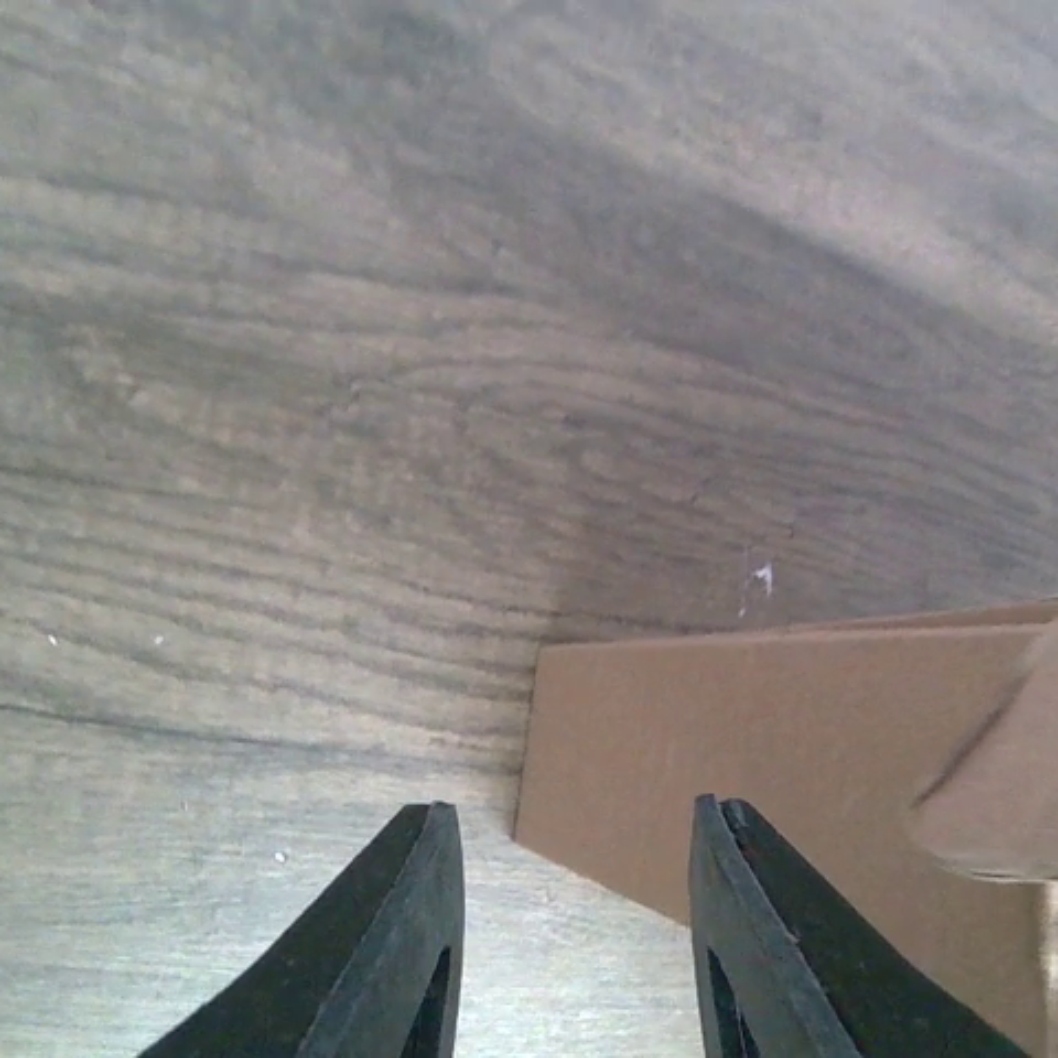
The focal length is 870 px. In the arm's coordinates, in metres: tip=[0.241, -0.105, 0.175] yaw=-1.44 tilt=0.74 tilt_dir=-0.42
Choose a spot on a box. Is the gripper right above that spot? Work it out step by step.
Box: at (1056, 743)
Where the gripper would land: (324, 753)
Error right in the image: about 0.043 m
Error up in the image: about 0.012 m
Image right, in the arm's axes = (cos(yaw), sin(yaw)) = (cos(-1.44), sin(-1.44)) = (0.130, -0.991)
Image up, in the arm's axes = (-sin(yaw), cos(yaw)) = (0.991, 0.130)
Move = error right * image right + error up * image up = 0.043 * (0.130, -0.991) + 0.012 * (0.991, 0.130) = (0.017, -0.041) m
New position = tip + move = (0.241, -0.105) + (0.017, -0.041) = (0.258, -0.146) m
Length of the move = sqrt(0.017^2 + (-0.041)^2) = 0.044 m
Lined up (within 0.02 m)? 0.044 >= 0.02, so no
